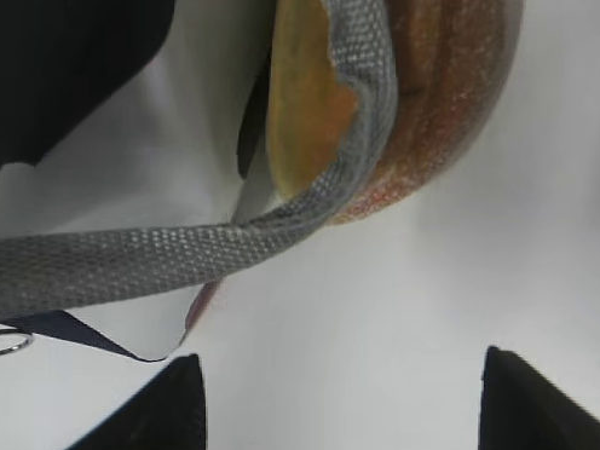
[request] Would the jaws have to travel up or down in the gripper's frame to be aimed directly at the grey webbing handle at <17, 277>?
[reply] up
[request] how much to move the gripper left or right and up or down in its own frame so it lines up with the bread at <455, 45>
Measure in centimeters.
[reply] right: 3.3, up: 6.1
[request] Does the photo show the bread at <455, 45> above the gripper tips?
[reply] yes
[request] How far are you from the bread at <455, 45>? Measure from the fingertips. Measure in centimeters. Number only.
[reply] 9.9
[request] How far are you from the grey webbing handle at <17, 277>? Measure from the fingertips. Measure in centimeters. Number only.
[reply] 6.7
